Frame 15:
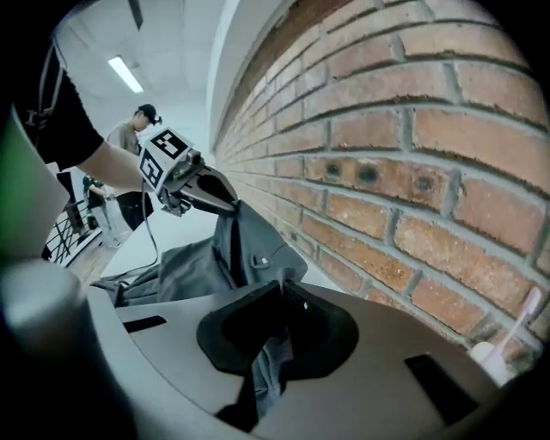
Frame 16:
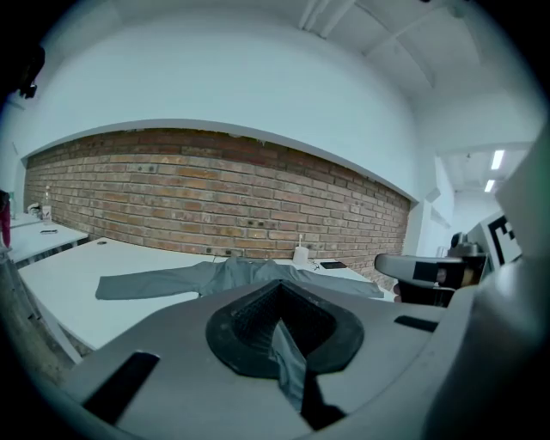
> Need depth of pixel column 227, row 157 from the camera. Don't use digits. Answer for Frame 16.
Sixty-three centimetres
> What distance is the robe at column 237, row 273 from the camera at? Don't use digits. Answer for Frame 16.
Fifty-four centimetres
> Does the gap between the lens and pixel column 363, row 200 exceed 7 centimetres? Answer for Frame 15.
Yes
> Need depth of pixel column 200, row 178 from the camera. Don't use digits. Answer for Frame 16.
Sixty-one centimetres
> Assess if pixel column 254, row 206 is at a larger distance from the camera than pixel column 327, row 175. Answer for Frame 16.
No
